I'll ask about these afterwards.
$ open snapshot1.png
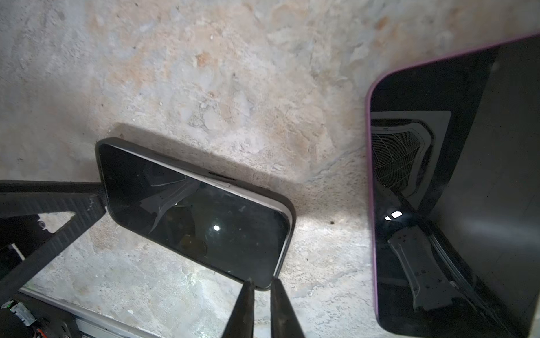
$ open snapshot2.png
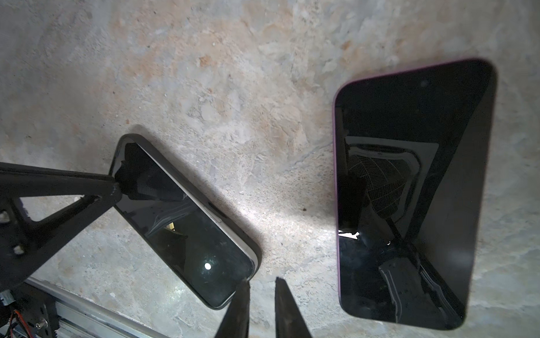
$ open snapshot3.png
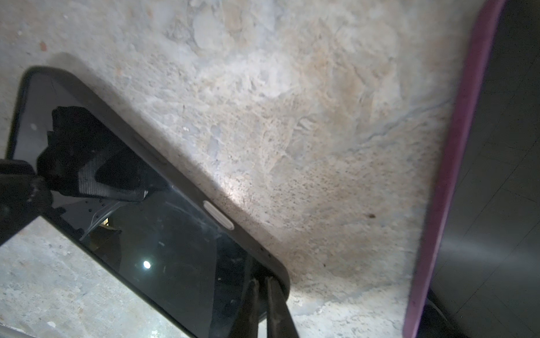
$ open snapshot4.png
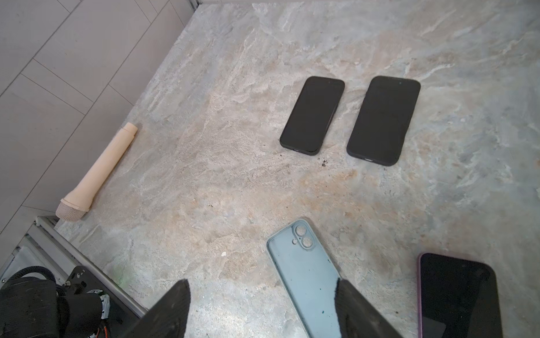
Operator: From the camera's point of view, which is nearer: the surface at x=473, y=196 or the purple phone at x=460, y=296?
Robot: the purple phone at x=460, y=296
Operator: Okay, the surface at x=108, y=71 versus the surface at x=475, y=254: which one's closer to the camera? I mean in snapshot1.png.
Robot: the surface at x=475, y=254
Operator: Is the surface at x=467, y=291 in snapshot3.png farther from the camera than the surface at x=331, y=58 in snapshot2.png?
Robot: no
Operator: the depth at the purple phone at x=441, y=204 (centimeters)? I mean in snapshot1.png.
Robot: ~9.8 centimeters
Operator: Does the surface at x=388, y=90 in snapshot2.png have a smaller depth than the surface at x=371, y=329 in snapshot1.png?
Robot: yes
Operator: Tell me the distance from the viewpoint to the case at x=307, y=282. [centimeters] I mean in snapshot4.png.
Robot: ~26.8 centimeters
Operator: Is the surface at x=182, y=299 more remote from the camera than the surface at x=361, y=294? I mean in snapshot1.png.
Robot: yes
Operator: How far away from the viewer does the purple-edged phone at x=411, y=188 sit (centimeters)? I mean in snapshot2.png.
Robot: ~11.3 centimeters
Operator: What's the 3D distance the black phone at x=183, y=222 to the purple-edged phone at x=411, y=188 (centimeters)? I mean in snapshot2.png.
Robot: ~15.9 centimeters
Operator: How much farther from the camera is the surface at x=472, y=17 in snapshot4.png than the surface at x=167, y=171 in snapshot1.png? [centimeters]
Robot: 25.6 centimeters
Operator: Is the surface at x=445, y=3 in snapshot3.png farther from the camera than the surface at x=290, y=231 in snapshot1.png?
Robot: no
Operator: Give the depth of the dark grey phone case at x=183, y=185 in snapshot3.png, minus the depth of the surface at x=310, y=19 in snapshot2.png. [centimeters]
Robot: -3.5 centimeters
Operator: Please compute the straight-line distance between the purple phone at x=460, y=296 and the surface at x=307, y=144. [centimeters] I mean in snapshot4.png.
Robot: ~26.0 centimeters
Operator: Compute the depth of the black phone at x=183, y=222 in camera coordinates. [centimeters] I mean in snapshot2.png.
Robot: ~15.5 centimeters
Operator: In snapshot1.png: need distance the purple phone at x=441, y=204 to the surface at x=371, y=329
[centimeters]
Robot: ~9.8 centimeters
